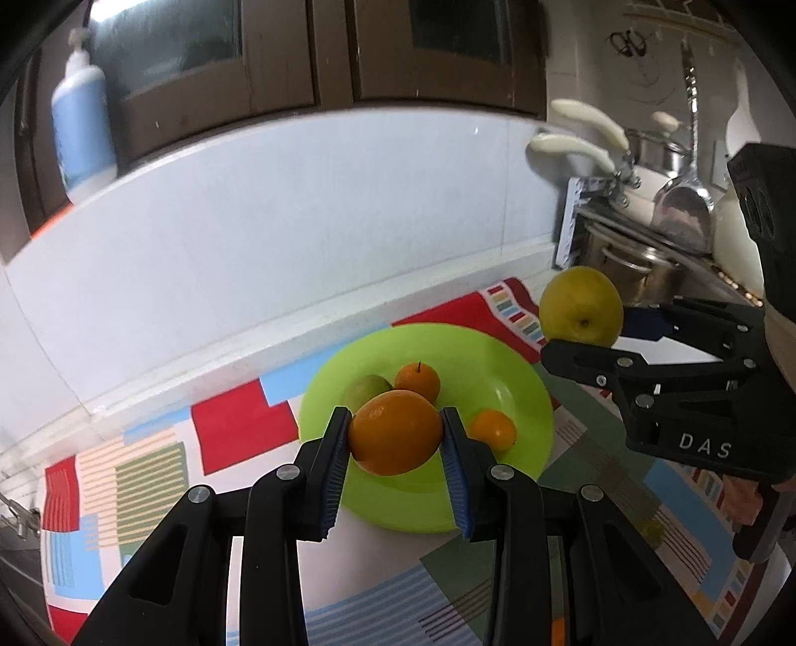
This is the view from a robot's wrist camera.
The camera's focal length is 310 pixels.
Q1. Exchanging the orange at (396, 431) with the small fruit at (581, 303), does the small fruit at (581, 303) travel toward the image's right or left side?
A1. Left

Q2. Rotate the picture so its right edge becomes the top. Is the orange at (396, 431) now above or below the small fruit at (581, 303)?
A2. Below

